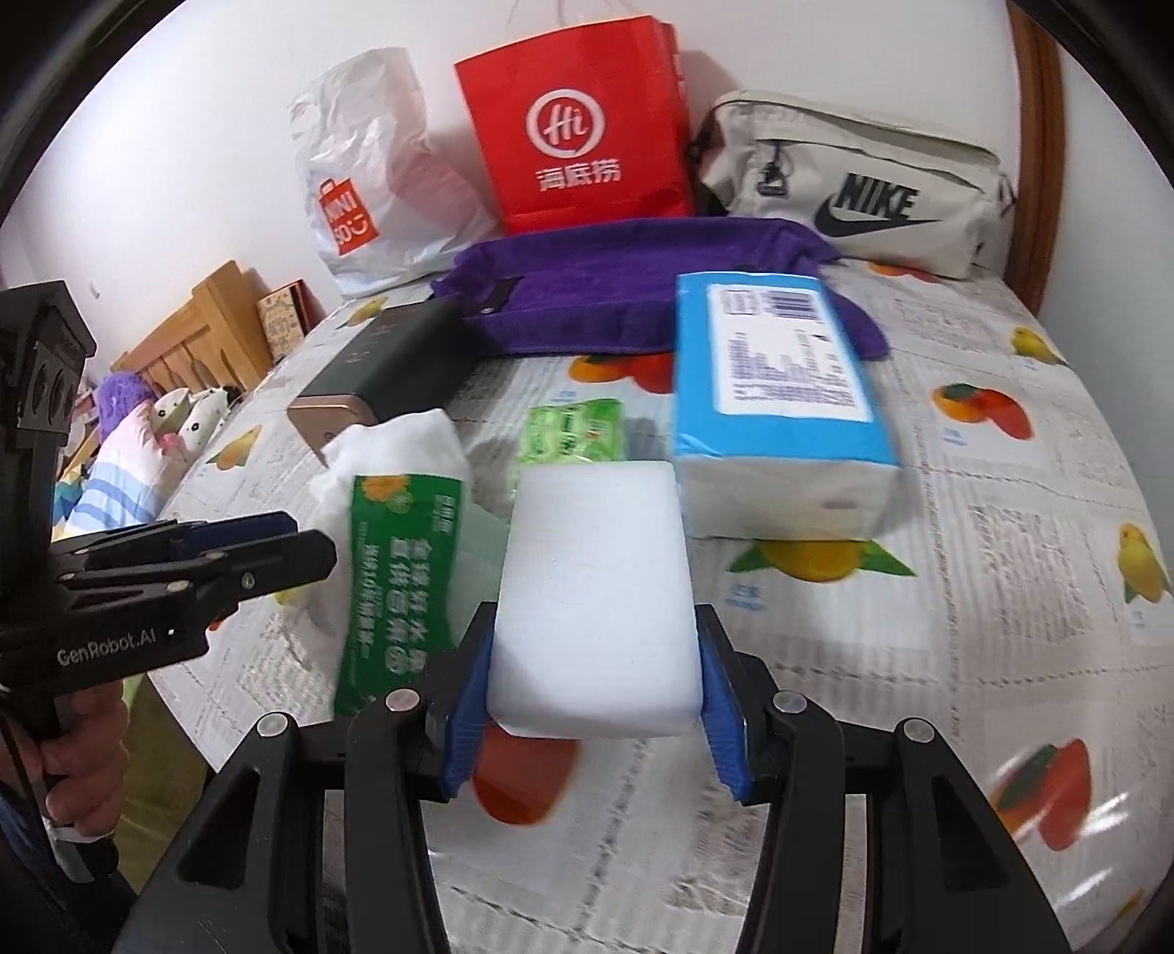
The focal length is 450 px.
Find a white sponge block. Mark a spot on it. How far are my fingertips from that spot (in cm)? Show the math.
Where the fingertips would meet: at (600, 623), depth ~ 12.9 cm
White sponge block: at (596, 654), depth ~ 10.1 cm
Forward = object depth - fingertip depth = 10.1 - 12.9 = -2.8 cm
Right of the fingertips ~ -0.1 cm
Down from the fingertips ~ -0.1 cm
Straight-line distance = sqrt(forward**2 + right**2 + down**2) = sqrt((-2.8)**2 + (-0.1)**2 + (-0.1)**2) = 2.8 cm
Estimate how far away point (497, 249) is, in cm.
44.3
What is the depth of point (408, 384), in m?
0.261
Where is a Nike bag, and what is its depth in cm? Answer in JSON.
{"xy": [894, 190], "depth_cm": 29.7}
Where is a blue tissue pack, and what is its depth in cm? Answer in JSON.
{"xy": [780, 439], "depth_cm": 15.6}
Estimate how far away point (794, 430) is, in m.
0.157
